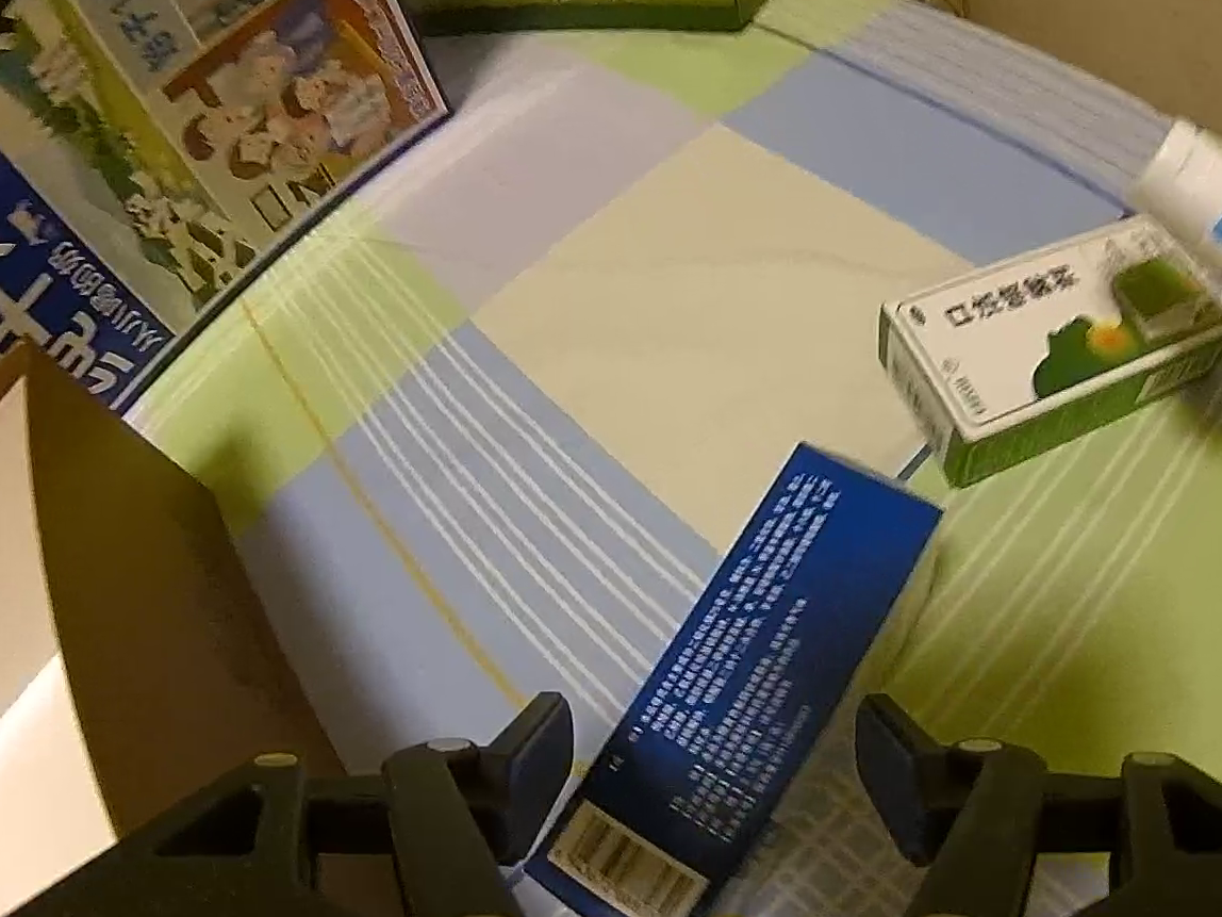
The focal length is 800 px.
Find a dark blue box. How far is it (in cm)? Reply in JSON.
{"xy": [766, 670], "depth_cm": 16.6}
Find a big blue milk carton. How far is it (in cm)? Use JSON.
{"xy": [150, 104], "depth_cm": 24.3}
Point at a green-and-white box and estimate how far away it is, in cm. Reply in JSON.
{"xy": [1042, 362], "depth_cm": 22.5}
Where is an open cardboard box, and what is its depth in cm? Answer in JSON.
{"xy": [127, 585], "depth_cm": 17.5}
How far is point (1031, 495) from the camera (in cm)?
24.1
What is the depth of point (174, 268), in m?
0.303
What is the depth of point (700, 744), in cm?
16.1
